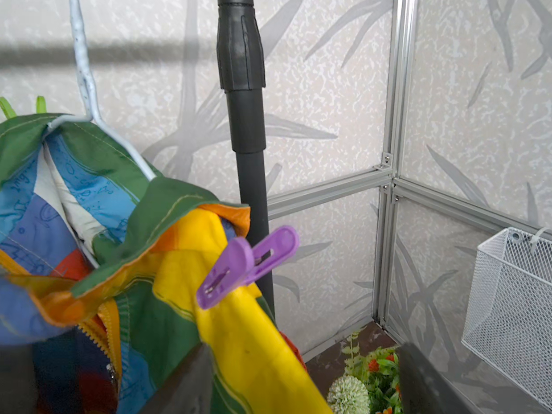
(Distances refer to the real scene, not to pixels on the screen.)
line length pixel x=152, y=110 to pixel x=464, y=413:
45.3 centimetres
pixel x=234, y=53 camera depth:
19.7 centimetres
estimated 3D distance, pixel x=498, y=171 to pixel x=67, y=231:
58.0 centimetres
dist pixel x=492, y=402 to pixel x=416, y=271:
27.3 centimetres
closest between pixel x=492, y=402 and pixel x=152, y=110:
pixel x=152, y=110
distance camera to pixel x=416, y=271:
68.5 centimetres
